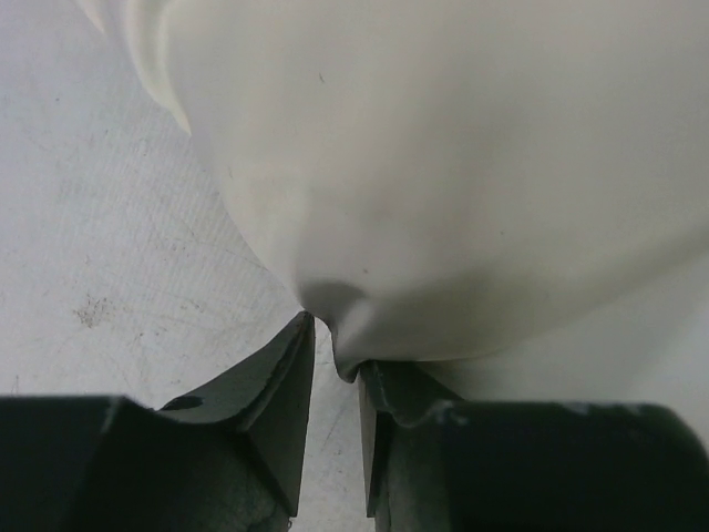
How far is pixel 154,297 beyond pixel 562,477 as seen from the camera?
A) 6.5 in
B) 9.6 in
A) 6.5 in
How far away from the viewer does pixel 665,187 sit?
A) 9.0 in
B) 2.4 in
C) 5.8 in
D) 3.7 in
C) 5.8 in
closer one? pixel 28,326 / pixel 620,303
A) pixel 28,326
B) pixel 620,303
B) pixel 620,303
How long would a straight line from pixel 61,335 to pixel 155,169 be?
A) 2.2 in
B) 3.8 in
B) 3.8 in
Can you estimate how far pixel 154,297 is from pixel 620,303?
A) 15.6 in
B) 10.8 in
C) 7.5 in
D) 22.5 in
C) 7.5 in
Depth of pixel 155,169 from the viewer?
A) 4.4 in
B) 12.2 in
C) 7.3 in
C) 7.3 in
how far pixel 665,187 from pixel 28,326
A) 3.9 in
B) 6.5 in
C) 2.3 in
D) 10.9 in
D) 10.9 in
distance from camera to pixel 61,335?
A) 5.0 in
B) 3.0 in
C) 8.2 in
C) 8.2 in
